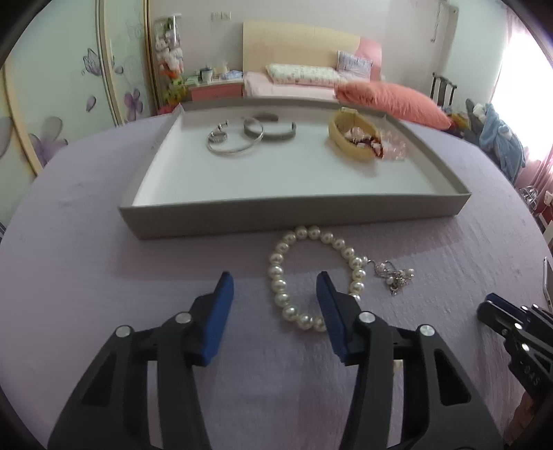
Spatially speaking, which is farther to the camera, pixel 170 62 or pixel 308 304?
pixel 170 62

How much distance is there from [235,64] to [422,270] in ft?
7.187

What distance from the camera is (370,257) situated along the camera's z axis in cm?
14.6

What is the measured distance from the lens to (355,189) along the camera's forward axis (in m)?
0.193

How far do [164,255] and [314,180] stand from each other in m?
0.145

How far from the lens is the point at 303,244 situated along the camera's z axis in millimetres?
150

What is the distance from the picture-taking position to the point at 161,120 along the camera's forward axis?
11.15 inches

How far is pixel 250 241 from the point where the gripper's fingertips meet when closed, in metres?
0.035

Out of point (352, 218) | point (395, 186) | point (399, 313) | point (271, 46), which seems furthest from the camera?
point (271, 46)

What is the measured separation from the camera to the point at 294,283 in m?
0.131

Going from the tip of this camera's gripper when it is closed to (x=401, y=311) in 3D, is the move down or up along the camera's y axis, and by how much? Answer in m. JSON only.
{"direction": "down", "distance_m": 0.024}

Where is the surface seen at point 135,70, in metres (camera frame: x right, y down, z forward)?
(-1.122, -1.243, 1.068)

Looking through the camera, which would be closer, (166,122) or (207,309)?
(207,309)

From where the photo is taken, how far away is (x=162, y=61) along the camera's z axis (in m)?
1.228

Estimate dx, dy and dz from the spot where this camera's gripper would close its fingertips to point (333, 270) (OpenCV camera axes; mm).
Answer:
(39, -5, 7)

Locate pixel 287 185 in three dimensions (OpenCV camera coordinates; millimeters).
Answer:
(10, -37, 189)

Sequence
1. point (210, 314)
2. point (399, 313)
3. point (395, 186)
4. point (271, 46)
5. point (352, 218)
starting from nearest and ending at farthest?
point (210, 314) < point (399, 313) < point (352, 218) < point (395, 186) < point (271, 46)

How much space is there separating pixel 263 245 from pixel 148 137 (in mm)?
247

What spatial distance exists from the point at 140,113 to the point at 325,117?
175.8cm

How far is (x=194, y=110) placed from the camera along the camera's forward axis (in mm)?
253

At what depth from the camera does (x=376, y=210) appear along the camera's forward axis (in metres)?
0.150

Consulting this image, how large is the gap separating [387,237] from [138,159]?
0.282 meters

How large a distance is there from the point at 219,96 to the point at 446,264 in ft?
6.252

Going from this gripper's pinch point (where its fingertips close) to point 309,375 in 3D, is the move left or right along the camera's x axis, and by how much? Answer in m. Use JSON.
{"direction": "right", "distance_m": 0.019}

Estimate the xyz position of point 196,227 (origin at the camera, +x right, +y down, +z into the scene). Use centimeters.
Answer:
(-5.4, 0.1, 13.9)

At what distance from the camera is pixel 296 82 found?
141.6 cm

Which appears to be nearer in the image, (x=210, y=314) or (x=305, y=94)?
(x=210, y=314)
